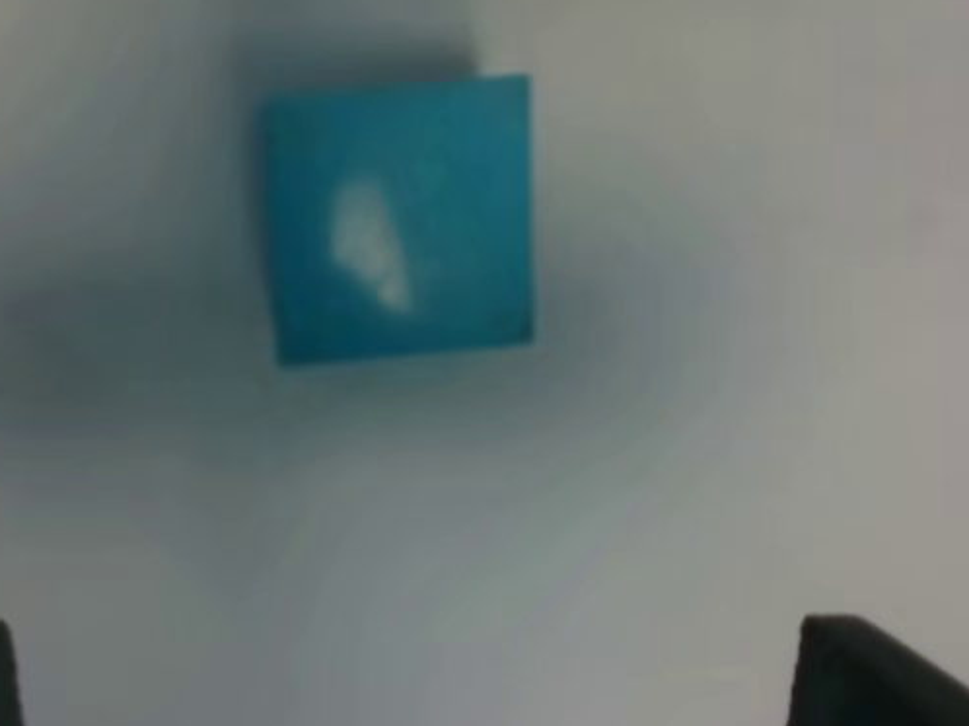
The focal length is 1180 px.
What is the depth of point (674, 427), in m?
0.242
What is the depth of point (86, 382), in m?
0.234
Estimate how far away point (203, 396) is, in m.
0.236
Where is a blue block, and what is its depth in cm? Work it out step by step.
Location: (397, 185)
Opposite edges: (267, 232), (530, 209)
Size in pixels = √((530 - 267)² + (232 - 209)²) = 264 px
Physical size ≈ 4.3 cm
Distance = focal length · physical size / size in pixels = 1180 · 4.3 / 264 = 19.2 cm
